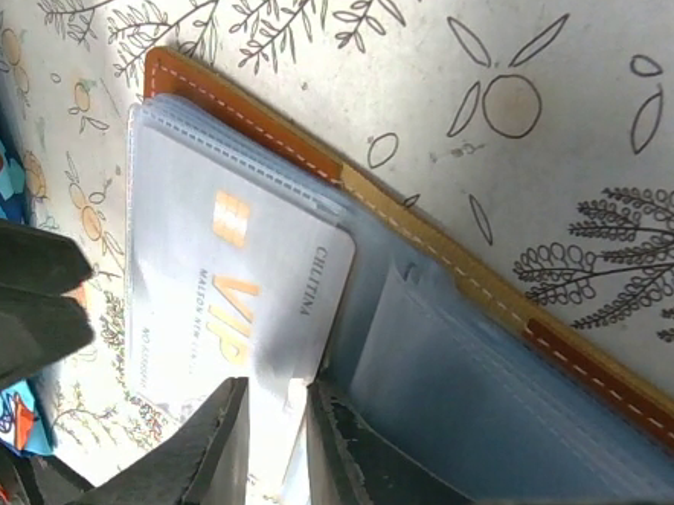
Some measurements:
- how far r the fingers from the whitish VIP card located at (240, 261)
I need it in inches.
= 1.2
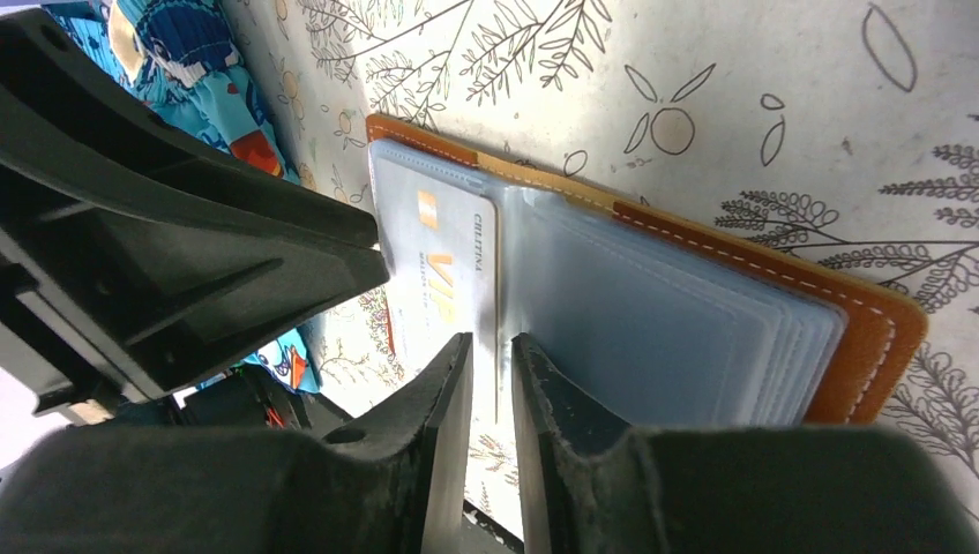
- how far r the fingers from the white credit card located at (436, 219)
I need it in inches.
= 1.6
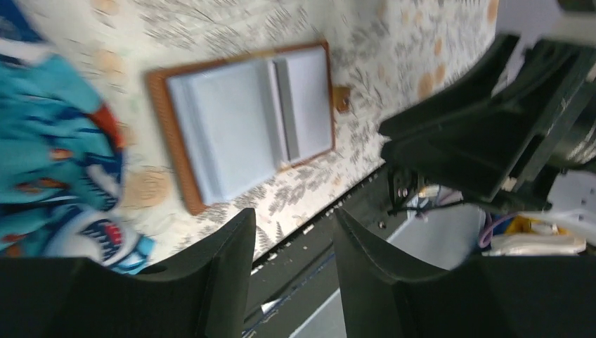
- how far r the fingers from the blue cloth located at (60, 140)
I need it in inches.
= 4.8
